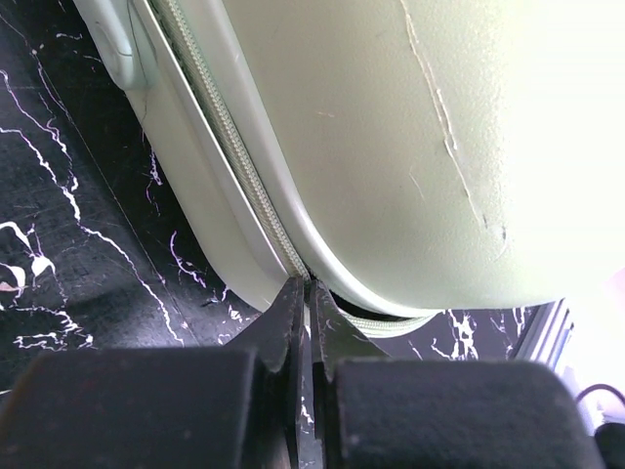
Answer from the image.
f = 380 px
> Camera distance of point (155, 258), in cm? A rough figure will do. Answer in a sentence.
Seen from the camera, point (155, 258) lies at a depth of 23 cm.
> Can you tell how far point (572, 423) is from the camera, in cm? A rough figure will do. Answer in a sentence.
In camera coordinates, point (572, 423) has a depth of 3 cm.
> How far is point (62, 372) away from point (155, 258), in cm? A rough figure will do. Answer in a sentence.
The vector from point (62, 372) to point (155, 258) has a length of 21 cm.
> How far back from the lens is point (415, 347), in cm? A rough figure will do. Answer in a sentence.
The z-distance from the camera to point (415, 347) is 38 cm.
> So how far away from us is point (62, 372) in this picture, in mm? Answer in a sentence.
Measured from the camera, point (62, 372) is 32 mm away.
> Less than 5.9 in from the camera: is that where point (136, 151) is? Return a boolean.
false
